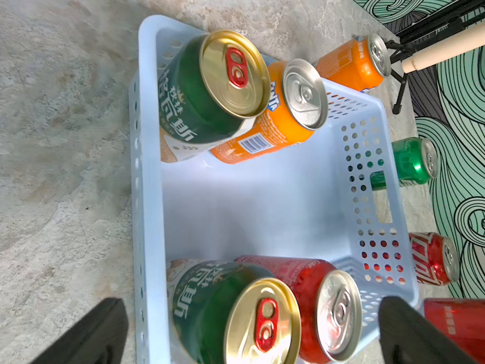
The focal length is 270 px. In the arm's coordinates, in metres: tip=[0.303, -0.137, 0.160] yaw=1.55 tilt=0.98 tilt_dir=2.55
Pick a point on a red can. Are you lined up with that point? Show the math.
Red can: pixel (325, 290)
Spot straight below the gripper: (135, 278)
Error right in the picture ≈ 0.099 m
Error up in the picture ≈ -0.006 m
Picture right, in the arm's axes = (cos(yaw), sin(yaw)) = (cos(1.55), sin(1.55)) = (0.021, 1.000)
Picture up, in the arm's axes = (-sin(yaw), cos(yaw)) = (-1.000, 0.021)
Move = error right × picture right + error up × picture up = 0.099 × (0.021, 1.000) + (-0.006) × (-1.000, 0.021) = (0.008, 0.099) m
Goal = tip + move = (0.303, -0.137) + (0.008, 0.099) = (0.311, -0.038) m
Distance to move = √(0.008² + 0.099²) = 0.099 m
Lined up (within 0.02 m)? 0.099 ≥ 0.02, so no
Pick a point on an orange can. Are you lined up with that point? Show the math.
Orange can: pixel (357, 65)
Spot straight below the gripper: (135, 278)
Error right in the picture ≈ 0.208 m
Error up in the picture ≈ 0.219 m
Picture right, in the arm's axes = (cos(yaw), sin(yaw)) = (cos(1.55), sin(1.55)) = (0.021, 1.000)
Picture up, in the arm's axes = (-sin(yaw), cos(yaw)) = (-1.000, 0.021)
Move = error right × picture right + error up × picture up = 0.208 × (0.021, 1.000) + 0.219 × (-1.000, 0.021) = (-0.215, 0.213) m
Goal = tip + move = (0.303, -0.137) + (-0.215, 0.213) = (0.088, 0.076) m
Distance to move = √((-0.215)² + 0.213²) = 0.303 m
Lined up (within 0.02 m)? 0.303 ≥ 0.02, so no
